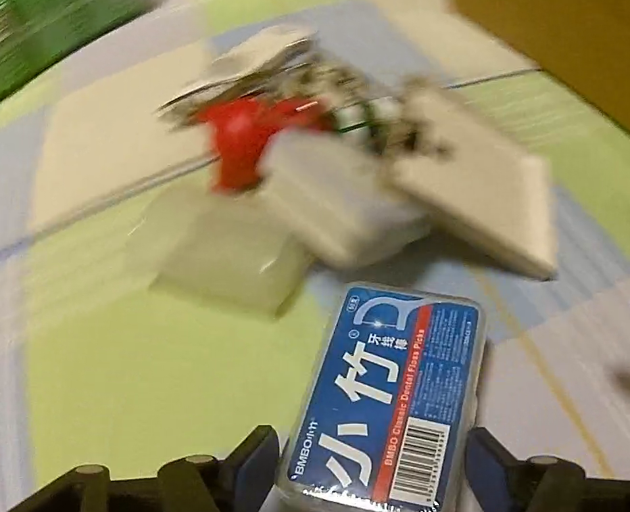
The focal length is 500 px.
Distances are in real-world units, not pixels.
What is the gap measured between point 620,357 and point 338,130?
0.578 feet

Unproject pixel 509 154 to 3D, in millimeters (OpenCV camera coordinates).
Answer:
(98, -54, 243)

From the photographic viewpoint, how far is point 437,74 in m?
0.33

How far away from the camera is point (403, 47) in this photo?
356 millimetres

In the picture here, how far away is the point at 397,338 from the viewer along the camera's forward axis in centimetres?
16.2

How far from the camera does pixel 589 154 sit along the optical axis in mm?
262

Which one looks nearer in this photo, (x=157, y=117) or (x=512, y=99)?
(x=512, y=99)

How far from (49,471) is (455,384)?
0.572ft

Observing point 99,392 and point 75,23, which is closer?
point 99,392

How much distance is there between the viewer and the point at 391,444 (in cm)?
14.1

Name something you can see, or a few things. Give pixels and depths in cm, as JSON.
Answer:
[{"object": "flat silver slab", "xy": [494, 201], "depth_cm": 21.4}, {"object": "white case", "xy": [333, 201], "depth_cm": 18.9}, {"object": "frosted plastic case", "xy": [225, 262], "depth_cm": 22.5}, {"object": "green pack", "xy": [15, 46], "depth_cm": 38.9}, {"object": "checked tablecloth", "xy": [69, 317], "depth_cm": 23.8}, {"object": "blue floss-pick box", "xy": [386, 398], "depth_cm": 15.0}]

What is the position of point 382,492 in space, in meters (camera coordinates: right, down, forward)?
(0.018, 0.068, 0.133)

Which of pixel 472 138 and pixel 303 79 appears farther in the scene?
pixel 303 79

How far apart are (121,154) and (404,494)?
0.909ft

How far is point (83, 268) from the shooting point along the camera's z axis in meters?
0.26

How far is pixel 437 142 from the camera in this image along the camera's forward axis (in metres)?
0.22

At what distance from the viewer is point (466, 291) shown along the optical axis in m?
0.21

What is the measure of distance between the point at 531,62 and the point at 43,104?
40.0cm
